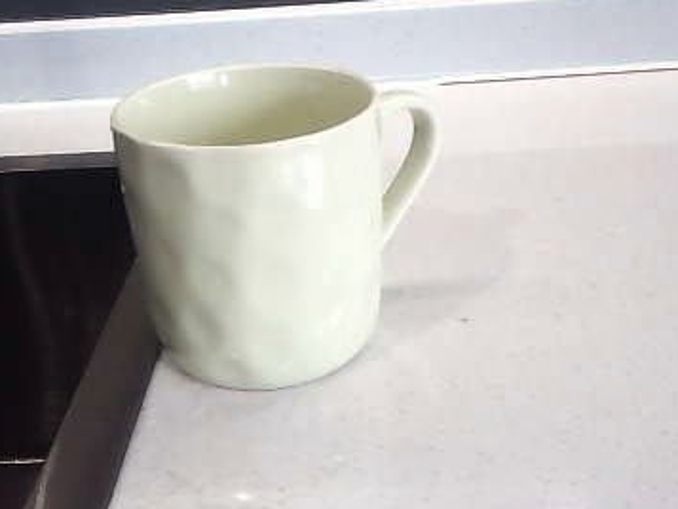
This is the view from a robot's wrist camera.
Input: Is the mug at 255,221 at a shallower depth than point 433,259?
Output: yes
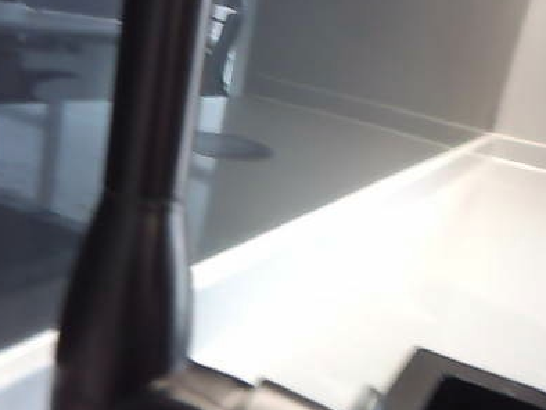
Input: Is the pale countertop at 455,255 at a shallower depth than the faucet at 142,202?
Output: no
